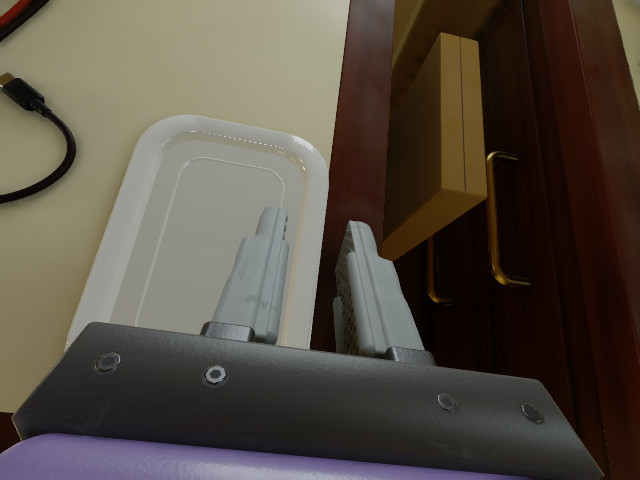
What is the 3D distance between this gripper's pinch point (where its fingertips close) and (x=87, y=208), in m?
0.11

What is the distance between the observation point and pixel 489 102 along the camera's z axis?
1.227ft

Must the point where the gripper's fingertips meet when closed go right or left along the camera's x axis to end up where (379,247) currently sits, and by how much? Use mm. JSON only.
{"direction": "right", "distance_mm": 35}

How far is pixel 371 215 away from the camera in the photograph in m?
0.18

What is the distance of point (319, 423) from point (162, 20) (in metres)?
0.23

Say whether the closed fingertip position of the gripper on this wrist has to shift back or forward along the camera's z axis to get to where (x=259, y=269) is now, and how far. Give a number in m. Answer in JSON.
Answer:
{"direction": "back", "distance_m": 0.052}

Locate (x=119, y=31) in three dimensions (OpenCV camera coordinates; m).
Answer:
(-0.115, -0.119, 0.188)

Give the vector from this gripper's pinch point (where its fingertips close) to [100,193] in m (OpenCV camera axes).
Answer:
(-0.102, -0.023, 0.004)

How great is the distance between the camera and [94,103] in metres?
0.17

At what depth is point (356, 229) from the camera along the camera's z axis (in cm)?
14.1

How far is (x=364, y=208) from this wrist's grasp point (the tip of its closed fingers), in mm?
40

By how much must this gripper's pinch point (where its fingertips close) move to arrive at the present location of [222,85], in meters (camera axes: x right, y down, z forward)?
(-0.052, -0.088, 0.034)

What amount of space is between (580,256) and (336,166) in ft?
0.58

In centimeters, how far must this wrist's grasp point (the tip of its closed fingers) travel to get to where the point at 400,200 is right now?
18.2

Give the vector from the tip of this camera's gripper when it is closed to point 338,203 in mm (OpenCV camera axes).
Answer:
(13, -20, 23)

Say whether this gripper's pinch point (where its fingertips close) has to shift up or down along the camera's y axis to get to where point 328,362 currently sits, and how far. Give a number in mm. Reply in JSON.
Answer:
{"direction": "down", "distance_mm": 24}

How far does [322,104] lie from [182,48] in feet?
0.29

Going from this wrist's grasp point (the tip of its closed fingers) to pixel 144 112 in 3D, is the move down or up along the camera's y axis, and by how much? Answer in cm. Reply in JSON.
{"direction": "up", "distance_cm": 6.8}

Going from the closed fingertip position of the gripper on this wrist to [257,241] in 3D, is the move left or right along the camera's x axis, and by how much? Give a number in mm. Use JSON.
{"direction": "left", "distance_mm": 18}

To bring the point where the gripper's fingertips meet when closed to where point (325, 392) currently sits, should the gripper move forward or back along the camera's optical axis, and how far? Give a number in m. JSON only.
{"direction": "back", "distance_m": 0.094}
